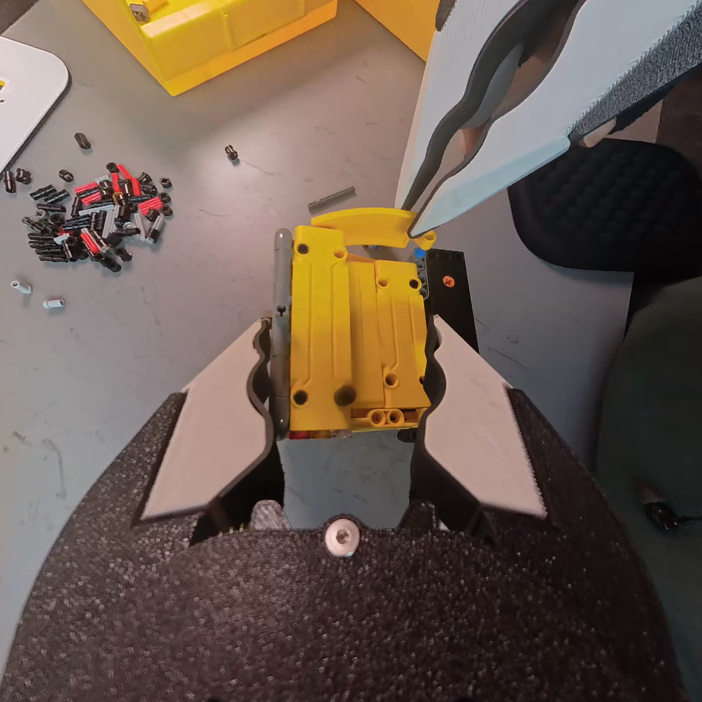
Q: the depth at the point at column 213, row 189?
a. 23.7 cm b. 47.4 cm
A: a
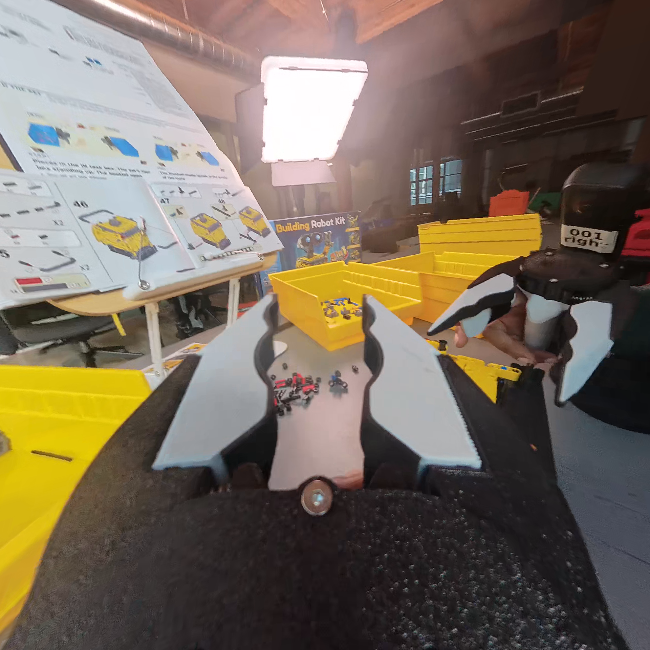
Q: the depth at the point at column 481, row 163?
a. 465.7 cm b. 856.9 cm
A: a
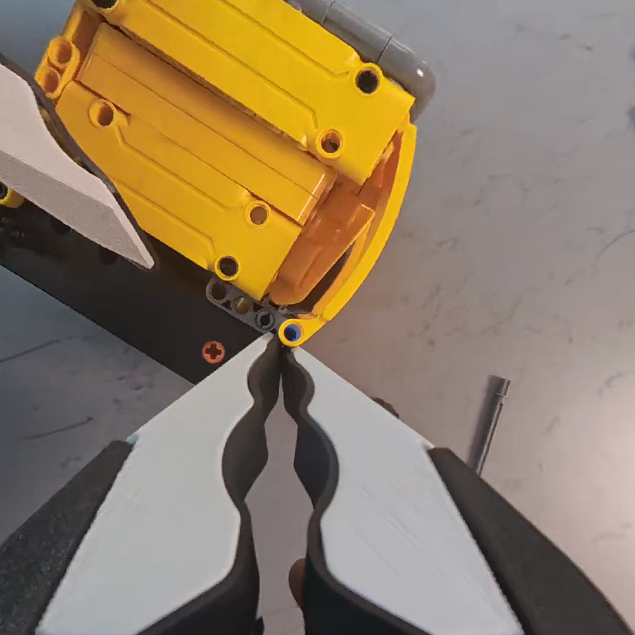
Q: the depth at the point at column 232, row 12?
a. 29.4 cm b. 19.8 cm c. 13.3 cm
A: c
